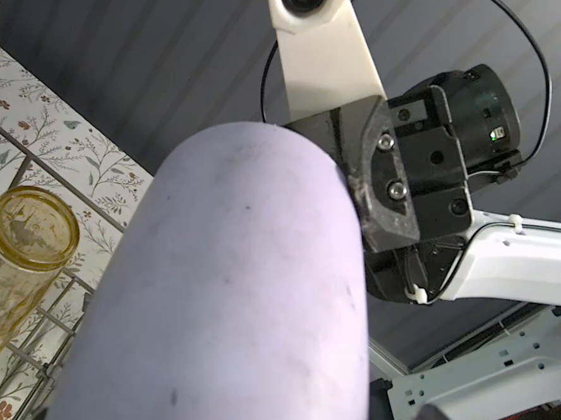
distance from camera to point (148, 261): 91 mm
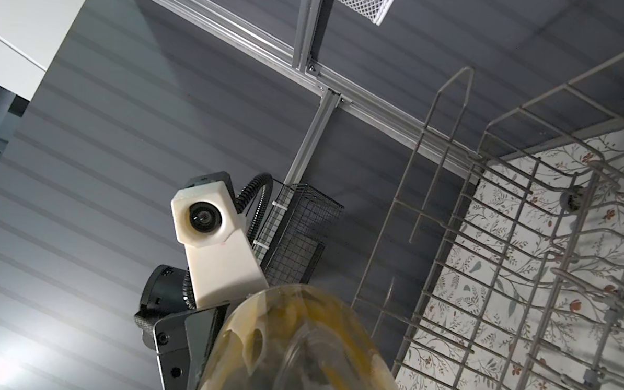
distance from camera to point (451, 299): 657 mm
